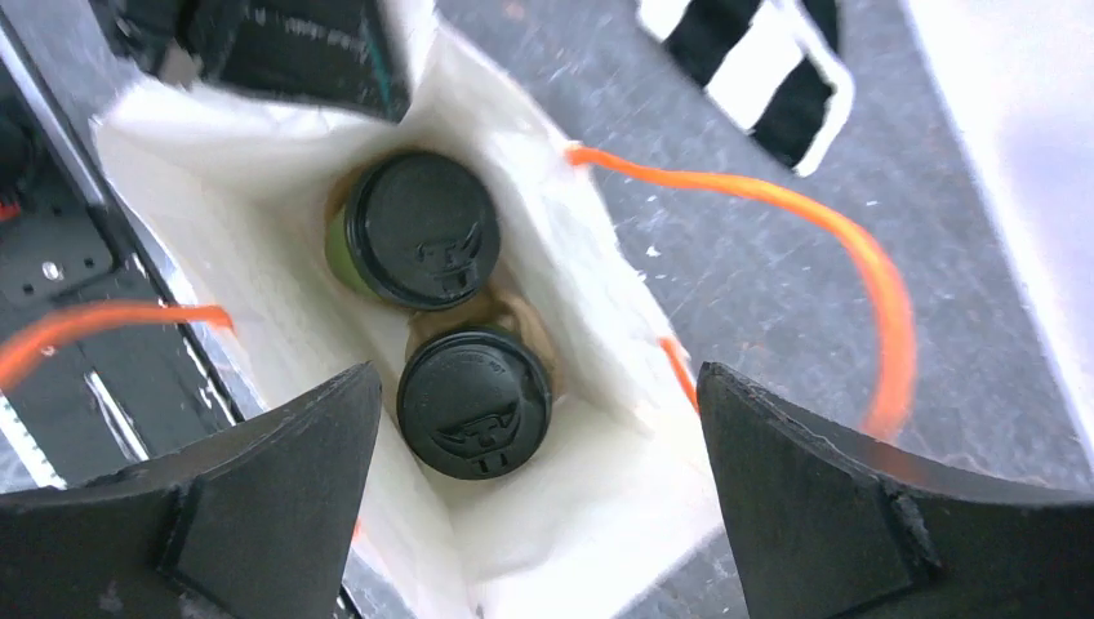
The actual distance between the black lid seen at (x=472, y=406) and the bag seen at (x=545, y=540) is close to 3.7 inches.
The black lid seen at (x=472, y=406) is roughly 3.4 inches across.
Between the black lid seen at (x=472, y=406) and the bag, the one more in the foreground is the bag.
